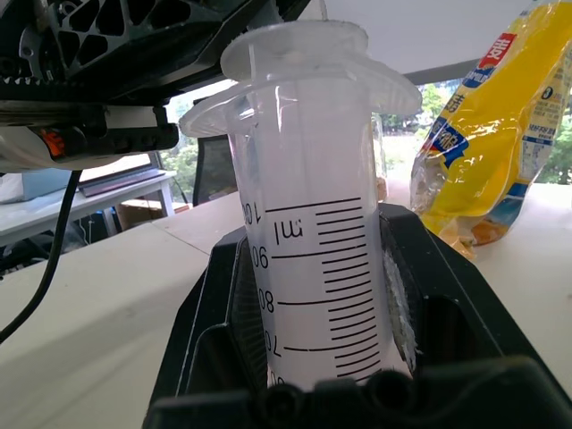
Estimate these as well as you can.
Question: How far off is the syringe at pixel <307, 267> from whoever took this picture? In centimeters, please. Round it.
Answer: 8cm

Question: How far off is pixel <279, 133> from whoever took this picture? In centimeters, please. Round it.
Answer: 8cm

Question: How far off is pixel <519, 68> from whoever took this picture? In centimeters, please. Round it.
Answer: 29cm

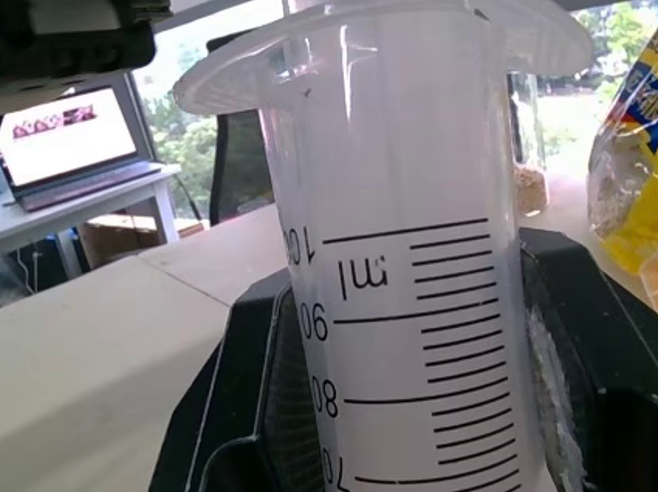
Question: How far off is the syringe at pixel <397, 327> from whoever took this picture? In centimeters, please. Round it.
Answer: 8cm

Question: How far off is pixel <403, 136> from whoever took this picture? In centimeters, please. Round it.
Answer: 8cm

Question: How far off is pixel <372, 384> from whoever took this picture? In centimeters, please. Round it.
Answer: 8cm

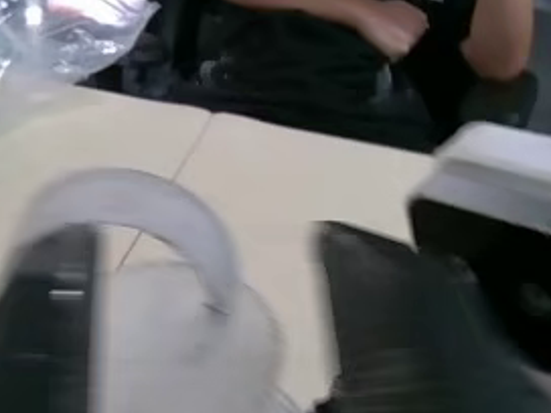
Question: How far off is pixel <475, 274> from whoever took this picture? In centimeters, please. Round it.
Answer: 19cm

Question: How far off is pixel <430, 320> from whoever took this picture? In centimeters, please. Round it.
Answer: 8cm

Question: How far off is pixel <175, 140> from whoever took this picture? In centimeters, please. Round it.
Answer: 62cm

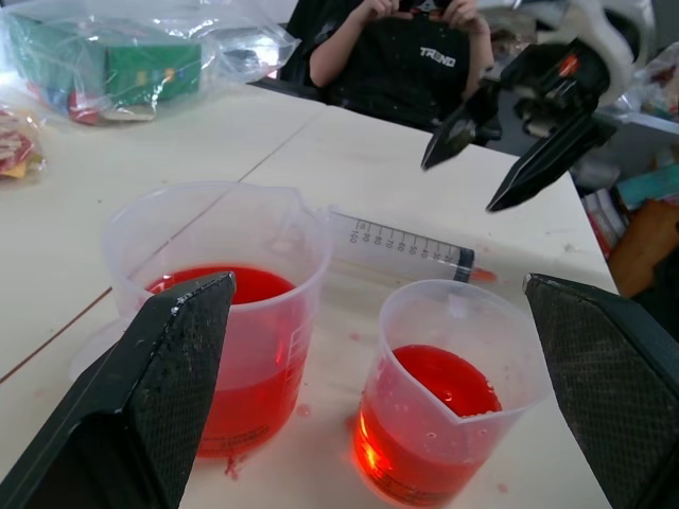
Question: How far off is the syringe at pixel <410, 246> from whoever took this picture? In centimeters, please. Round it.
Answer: 33cm

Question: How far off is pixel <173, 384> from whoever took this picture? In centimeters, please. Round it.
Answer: 7cm

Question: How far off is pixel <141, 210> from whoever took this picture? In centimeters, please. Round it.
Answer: 19cm

